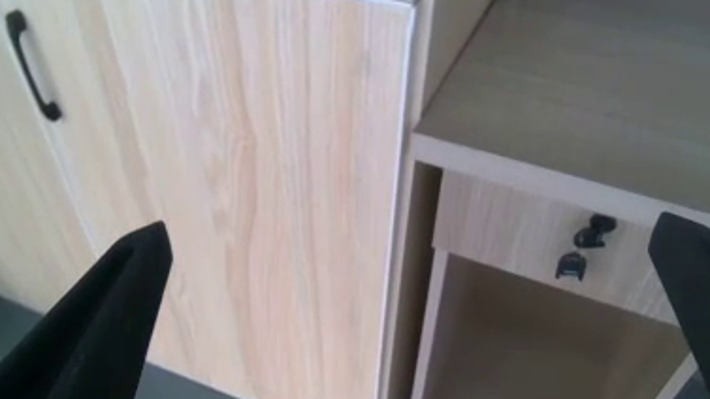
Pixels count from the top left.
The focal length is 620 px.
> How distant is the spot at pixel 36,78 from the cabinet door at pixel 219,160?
~0.226 meters
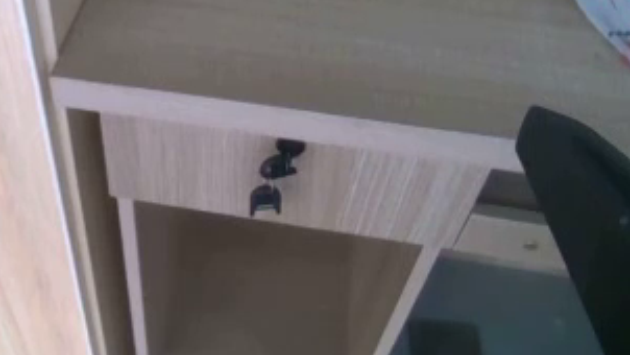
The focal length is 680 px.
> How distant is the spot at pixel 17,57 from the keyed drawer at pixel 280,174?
~0.206 meters
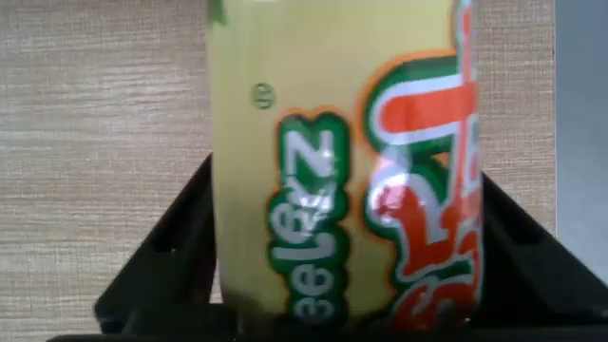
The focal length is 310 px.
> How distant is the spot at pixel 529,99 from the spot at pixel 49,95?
~0.301 meters
